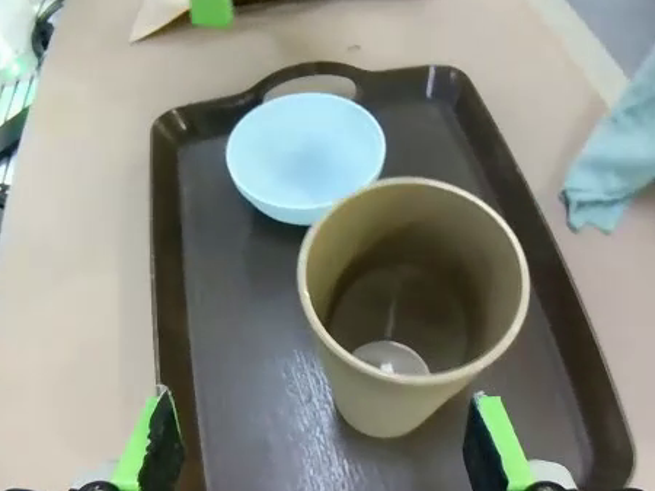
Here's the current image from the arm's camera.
depth separation point (245,380) to point (251,251) = 52 millimeters.
point (236,334) range from camera = 352 millimeters.
camera depth of point (173,305) = 358 millimeters.
farther from viewpoint point (211,10) vs point (562,143) = Point (562,143).
point (185,171) z distance from camera = 431 millimeters.
